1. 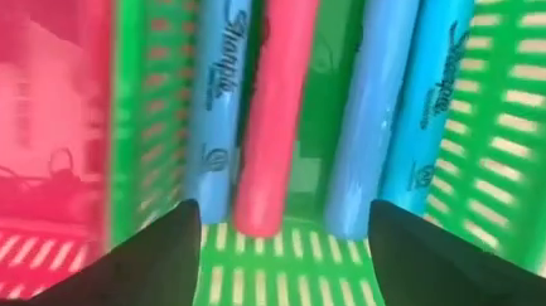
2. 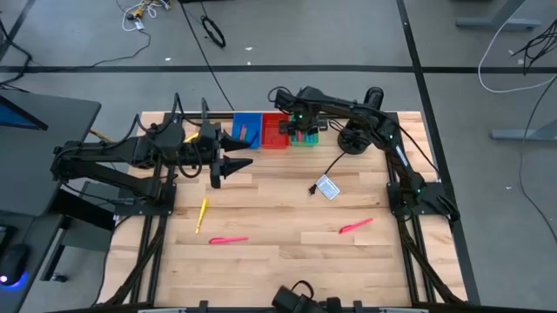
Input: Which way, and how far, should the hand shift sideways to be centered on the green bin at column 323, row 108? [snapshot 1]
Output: Right by 1.7 centimeters
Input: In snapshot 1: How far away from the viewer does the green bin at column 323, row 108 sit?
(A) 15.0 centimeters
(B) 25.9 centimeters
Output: (A)
